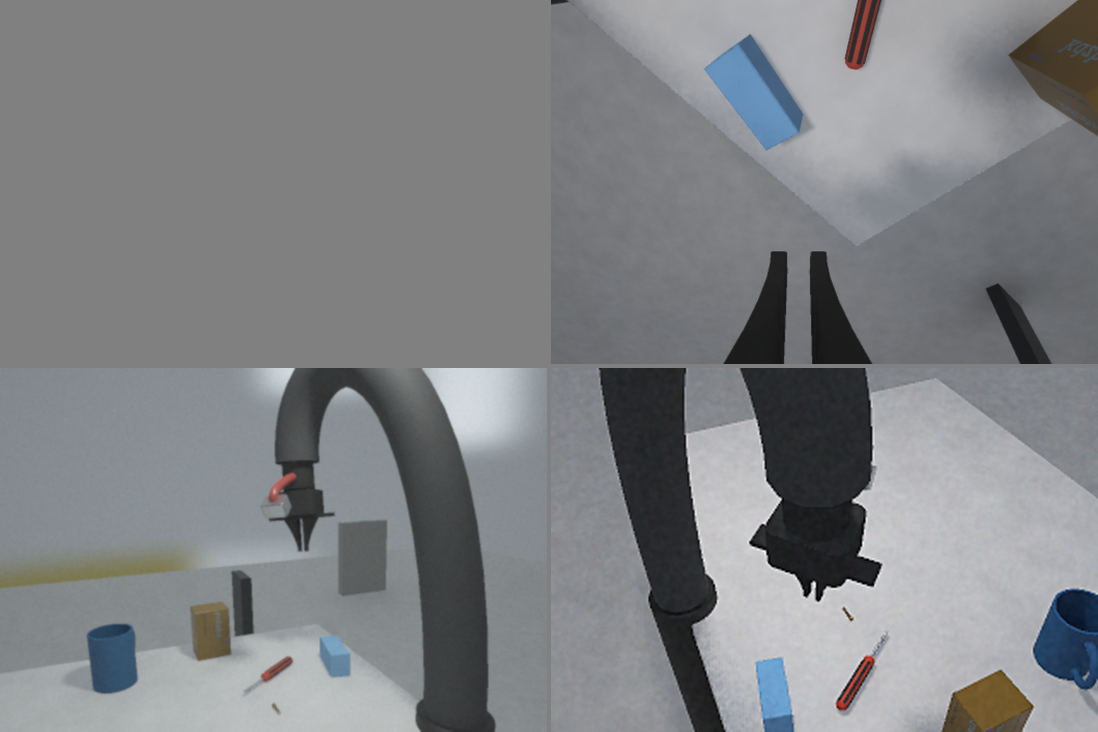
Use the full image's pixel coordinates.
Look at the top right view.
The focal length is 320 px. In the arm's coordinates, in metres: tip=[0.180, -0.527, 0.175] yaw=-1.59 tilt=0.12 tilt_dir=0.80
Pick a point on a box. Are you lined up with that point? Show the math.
Box: pixel (1088, 64)
Spot straight below the gripper: (821, 74)
Offset right in the image ~ 0.147 m
Offset up in the image ~ 0.030 m
Image right, in the arm's axes = (cos(yaw), sin(yaw)) = (cos(-1.59), sin(-1.59)) = (-0.019, -1.000)
Image up, in the arm's axes = (-sin(yaw), cos(yaw)) = (1.000, -0.019)
Move = offset right * image right + offset up * image up = 0.147 * (-0.019, -1.000) + 0.030 * (1.000, -0.019) = (0.027, -0.148) m
Goal = tip + move = (0.180, -0.527) + (0.027, -0.148) = (0.207, -0.675) m
Distance to move = sqrt(0.027**2 + (-0.148)**2) = 0.150 m
Lined up (within 0.02 m)? 0.150 >= 0.02, so no
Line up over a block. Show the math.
Block: pixel (756, 92)
Spot straight below the gripper: (821, 74)
Offset right in the image ~ -0.046 m
Offset up in the image ~ -0.003 m
Image right, in the arm's axes = (cos(yaw), sin(yaw)) = (cos(-1.59), sin(-1.59)) = (-0.019, -1.000)
Image up, in the arm's axes = (-sin(yaw), cos(yaw)) = (1.000, -0.019)
Move = offset right * image right + offset up * image up = -0.046 * (-0.019, -1.000) + (-0.003) * (1.000, -0.019) = (-0.002, 0.046) m
Goal = tip + move = (0.180, -0.527) + (-0.002, 0.046) = (0.178, -0.481) m
Distance to move = sqrt((-0.002)**2 + 0.046**2) = 0.046 m
Lined up before the move (within 0.02 m)? 0.046 >= 0.02, so no
